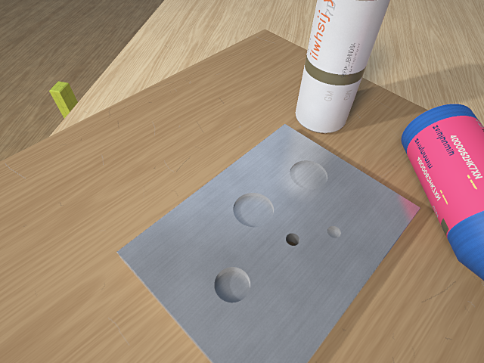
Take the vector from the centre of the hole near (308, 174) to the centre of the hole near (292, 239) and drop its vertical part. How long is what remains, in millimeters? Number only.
65
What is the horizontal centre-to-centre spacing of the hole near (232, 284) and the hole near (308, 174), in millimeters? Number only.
115
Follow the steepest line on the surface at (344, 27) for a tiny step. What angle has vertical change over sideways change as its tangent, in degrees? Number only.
90
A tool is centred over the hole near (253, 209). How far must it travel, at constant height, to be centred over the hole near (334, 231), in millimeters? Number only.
63
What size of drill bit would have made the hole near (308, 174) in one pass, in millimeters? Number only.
32
